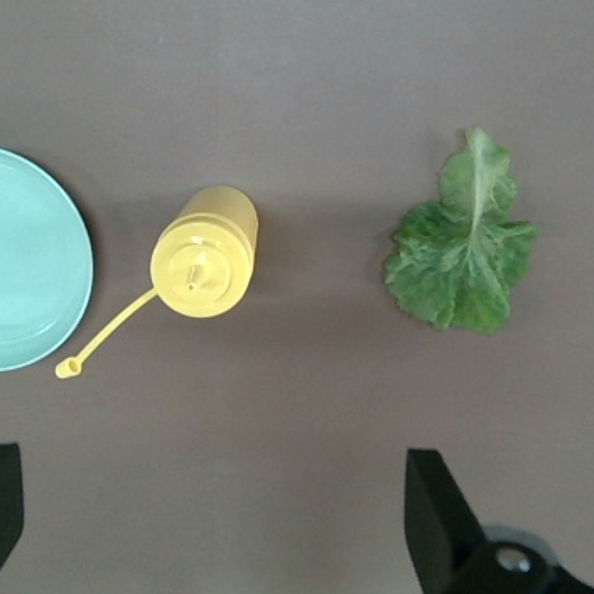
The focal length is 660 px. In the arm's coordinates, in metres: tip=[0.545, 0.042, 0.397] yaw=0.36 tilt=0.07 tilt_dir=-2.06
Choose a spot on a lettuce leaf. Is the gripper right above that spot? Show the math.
Lettuce leaf: at (456, 264)
Spot straight below the gripper: (272, 218)
Offset right in the picture ≈ 0.152 m
Offset up in the picture ≈ -0.036 m
Picture right, in the arm's axes = (cos(yaw), sin(yaw)) = (cos(0.36), sin(0.36)) = (0.936, 0.352)
Picture up, in the arm's axes = (-sin(yaw), cos(yaw)) = (-0.352, 0.936)
Move = offset right × picture right + offset up × picture up = 0.152 × (0.936, 0.352) + (-0.036) × (-0.352, 0.936) = (0.155, 0.020) m
Target = tip + move = (0.545, 0.042) + (0.155, 0.020) = (0.700, 0.062) m
Length of the move = √(0.155² + 0.020²) = 0.156 m
Lined up (within 0.02 m)? 0.156 ≥ 0.02, so no
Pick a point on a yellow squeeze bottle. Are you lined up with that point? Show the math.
Yellow squeeze bottle: at (205, 252)
Spot straight below the gripper: (272, 218)
Offset right in the picture ≈ -0.035 m
Offset up in the picture ≈ 0.008 m, after correcting for the viewing angle (in raw pixels, the point is below the landing spot)
Picture right, in the arm's axes = (cos(yaw), sin(yaw)) = (cos(0.36), sin(0.36)) = (0.936, 0.352)
Picture up, in the arm's axes = (-sin(yaw), cos(yaw)) = (-0.352, 0.936)
Move = offset right × picture right + offset up × picture up = -0.035 × (0.936, 0.352) + 0.008 × (-0.352, 0.936) = (-0.036, -0.005) m
Target = tip + move = (0.545, 0.042) + (-0.036, -0.005) = (0.509, 0.037) m
Length of the move = √((-0.036)² + (-0.005)²) = 0.036 m
Lined up (within 0.02 m)? 0.036 ≥ 0.02, so no
